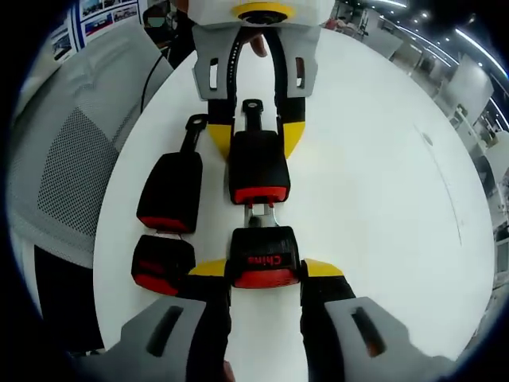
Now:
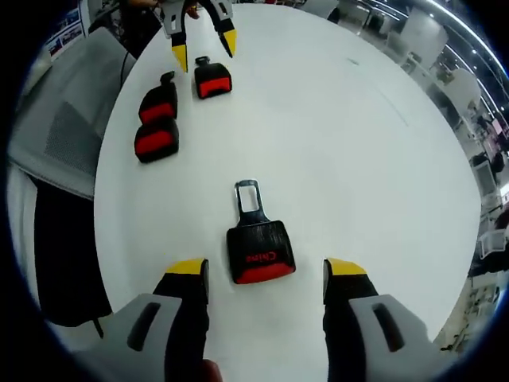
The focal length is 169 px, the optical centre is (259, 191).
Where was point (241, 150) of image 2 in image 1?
[283, 314]
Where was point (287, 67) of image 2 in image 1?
[372, 141]
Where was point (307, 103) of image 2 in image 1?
[387, 228]
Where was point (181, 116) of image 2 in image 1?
[207, 219]
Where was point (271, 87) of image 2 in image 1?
[351, 186]
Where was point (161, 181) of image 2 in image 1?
hidden
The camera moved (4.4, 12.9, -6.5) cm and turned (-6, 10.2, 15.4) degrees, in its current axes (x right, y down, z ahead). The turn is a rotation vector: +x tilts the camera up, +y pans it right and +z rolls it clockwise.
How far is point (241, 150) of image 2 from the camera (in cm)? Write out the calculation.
In image 1: (283, 314)
Lens distortion: too large to triangulate
Estimated depth: about 18.7 cm
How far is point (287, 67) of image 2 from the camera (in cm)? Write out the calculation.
In image 1: (372, 141)
Lens distortion: too large to triangulate
Estimated depth: about 28.3 cm
